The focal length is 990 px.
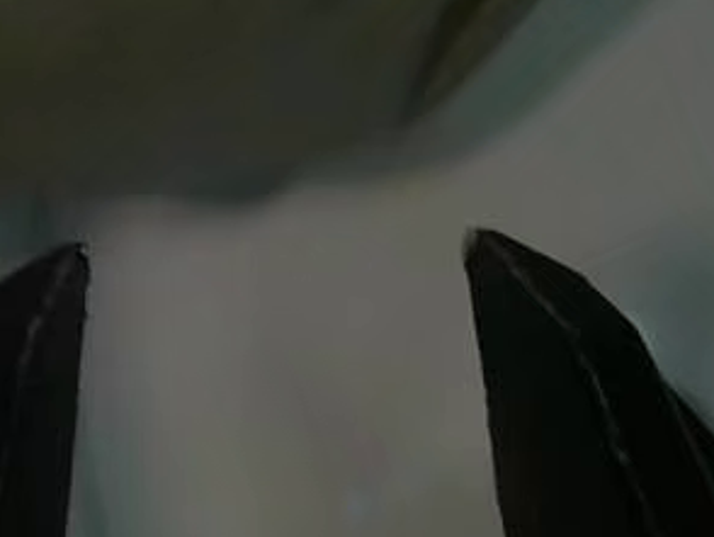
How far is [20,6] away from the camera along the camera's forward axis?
0.373 meters

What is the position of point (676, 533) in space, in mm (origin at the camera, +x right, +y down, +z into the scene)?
(22, 18, 77)

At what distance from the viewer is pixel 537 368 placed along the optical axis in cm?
9.7

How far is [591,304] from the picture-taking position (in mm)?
99

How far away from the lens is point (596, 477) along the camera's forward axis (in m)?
0.084

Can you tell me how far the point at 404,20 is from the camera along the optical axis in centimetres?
45.8

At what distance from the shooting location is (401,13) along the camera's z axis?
45.4 cm

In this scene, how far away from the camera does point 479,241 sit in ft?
0.396

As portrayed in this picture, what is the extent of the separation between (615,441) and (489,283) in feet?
0.113

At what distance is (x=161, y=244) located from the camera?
2.574ft

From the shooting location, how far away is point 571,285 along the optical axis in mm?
103

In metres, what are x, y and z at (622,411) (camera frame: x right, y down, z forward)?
(0.020, 0.011, 0.084)

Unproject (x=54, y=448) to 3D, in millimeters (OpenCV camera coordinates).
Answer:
(-26, 15, 84)
